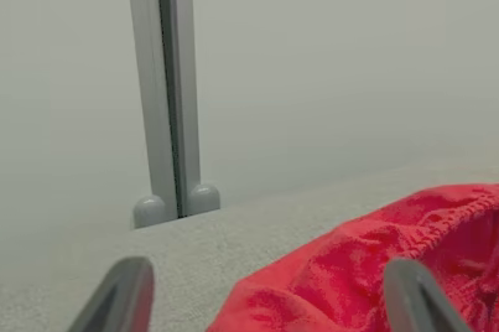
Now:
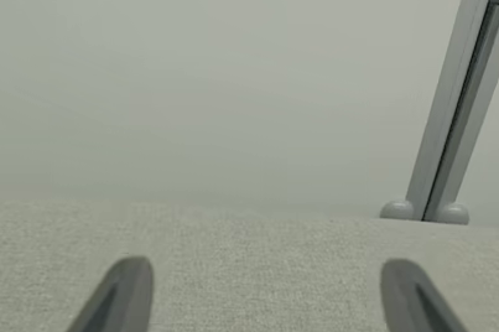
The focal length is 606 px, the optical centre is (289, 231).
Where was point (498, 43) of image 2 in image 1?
[182, 29]
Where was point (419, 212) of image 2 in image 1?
[171, 204]
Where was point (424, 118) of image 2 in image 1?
[139, 115]
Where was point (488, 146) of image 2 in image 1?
[213, 124]
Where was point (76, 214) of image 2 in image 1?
out of view
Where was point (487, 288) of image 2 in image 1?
[169, 291]
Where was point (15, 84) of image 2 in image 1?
out of view
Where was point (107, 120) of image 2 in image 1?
out of view
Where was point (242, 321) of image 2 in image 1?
out of view
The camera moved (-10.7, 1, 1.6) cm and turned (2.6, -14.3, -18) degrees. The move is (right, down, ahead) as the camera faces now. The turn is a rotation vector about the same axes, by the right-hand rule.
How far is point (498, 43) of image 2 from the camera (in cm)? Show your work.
Match in image 1: (182, 29)
Lens distortion: small
Corrected for the turn = (182, 29) rotated by (-2.6, 14.3, 18) degrees = (395, 60)
Disparity in x = 395 - 498 = -103 px
Pixels from centre = 395 - 289 = 106 px
Depth = (focal length * move right - pixels from centre * move ahead) / disparity = (606 * (-10.7) - 106 * 1.6) / (-103) = (-6484.2 - 169.6) / (-103) = -6653.8 / (-103) = 64.6 cm
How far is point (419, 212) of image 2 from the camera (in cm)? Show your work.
Match in image 1: (171, 204)
Lens distortion: small
Corrected for the turn = (171, 204) rotated by (-2.6, 14.3, 18) degrees = (331, 220)
Disparity in x = 331 - 419 = -88 px
Pixels from centre = 331 - 289 = 42 px
Depth = (focal length * move right - pixels from centre * move ahead) / disparity = (606 * (-10.7) - 42 * 1.6) / (-88) = (-6484.2 - 67.2) / (-88) = -6551.4 / (-88) = 74.4 cm
